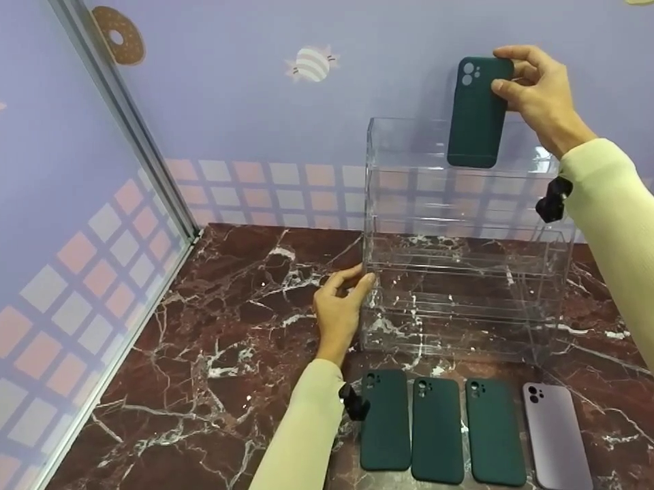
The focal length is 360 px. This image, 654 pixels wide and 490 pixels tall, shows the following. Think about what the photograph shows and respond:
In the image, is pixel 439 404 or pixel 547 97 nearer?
pixel 547 97

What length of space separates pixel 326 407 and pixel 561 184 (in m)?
0.394

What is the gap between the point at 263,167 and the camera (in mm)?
789

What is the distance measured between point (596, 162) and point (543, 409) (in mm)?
389

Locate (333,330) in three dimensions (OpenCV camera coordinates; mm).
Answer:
(10, 124, 518)

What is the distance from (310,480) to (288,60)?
2.032 feet

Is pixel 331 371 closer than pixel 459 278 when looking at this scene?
Yes

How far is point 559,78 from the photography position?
1.335ft

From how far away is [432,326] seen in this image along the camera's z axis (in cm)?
65.2

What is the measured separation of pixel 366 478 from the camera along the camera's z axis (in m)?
0.499

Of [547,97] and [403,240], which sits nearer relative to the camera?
[547,97]

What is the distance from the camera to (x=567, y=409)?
1.674 ft

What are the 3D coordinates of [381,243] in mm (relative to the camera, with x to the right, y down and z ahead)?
(129, -4, 823)

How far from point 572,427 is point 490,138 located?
44.9cm

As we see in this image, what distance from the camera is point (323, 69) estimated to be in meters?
0.617

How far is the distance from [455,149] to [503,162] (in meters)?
0.223

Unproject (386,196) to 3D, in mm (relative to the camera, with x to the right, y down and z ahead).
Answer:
(132, -107, 773)

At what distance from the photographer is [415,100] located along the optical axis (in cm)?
61.7

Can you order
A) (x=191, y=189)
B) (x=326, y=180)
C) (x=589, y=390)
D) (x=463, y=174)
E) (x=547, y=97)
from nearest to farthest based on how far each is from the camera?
(x=547, y=97) < (x=589, y=390) < (x=463, y=174) < (x=326, y=180) < (x=191, y=189)

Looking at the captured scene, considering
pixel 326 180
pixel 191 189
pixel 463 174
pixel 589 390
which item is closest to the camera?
pixel 589 390

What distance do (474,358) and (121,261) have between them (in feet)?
2.295

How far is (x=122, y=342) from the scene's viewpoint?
0.771 m

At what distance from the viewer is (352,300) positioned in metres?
0.541
